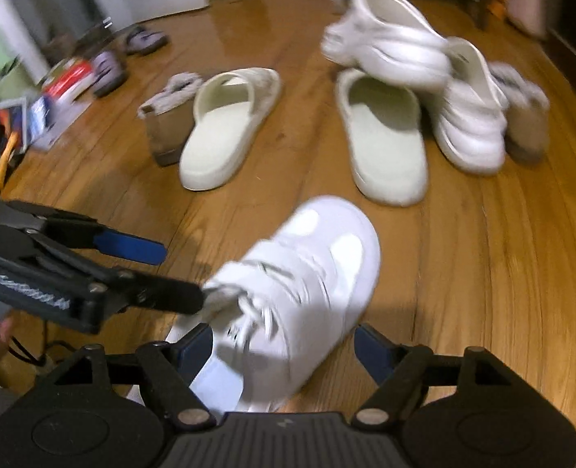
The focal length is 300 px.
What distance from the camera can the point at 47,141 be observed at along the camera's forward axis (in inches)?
25.76

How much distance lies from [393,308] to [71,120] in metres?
0.927

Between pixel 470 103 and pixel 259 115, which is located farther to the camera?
pixel 259 115

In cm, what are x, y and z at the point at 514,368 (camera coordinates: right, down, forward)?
(20.5, 11.6, 19.7)

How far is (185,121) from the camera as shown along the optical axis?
1.298 ft

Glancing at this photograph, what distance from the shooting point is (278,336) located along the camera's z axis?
189mm

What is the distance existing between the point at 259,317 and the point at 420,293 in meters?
0.157

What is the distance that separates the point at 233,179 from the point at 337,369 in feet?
0.844

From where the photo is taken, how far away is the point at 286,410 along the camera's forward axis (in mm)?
221

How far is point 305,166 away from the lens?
1.208 ft

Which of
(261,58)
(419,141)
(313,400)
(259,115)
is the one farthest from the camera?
(261,58)

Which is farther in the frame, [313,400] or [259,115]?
[259,115]

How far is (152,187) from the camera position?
405 millimetres

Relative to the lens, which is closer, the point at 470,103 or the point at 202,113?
the point at 470,103

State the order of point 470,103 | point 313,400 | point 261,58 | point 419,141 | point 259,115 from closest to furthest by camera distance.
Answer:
point 313,400 → point 470,103 → point 419,141 → point 259,115 → point 261,58

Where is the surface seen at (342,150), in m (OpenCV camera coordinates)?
(0.069, -0.106, 0.373)

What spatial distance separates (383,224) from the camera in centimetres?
30.4

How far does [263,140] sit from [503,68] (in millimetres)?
374

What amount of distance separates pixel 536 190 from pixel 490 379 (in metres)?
0.362

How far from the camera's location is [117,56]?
737 millimetres

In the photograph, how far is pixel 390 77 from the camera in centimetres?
26.4

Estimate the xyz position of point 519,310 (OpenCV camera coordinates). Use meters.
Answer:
(0.224, 0.068, 0.225)

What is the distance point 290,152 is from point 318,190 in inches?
3.10
